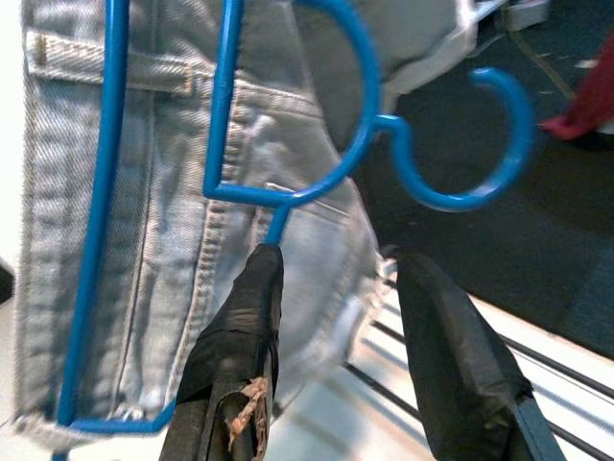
**Question:** Let me check the distance from the surface at (x=372, y=429) to the surface at (x=109, y=59). In mm, please. Just the number.
**Answer:** 808

**Question:** So how far away from us is the surface at (x=109, y=59) in this picture, in mm? Just the number.
**Answer:** 125

**Question:** I need the depth offset of the surface at (x=586, y=395) relative to the surface at (x=61, y=87), please. In mm, please. Just the number.
**Answer:** 595

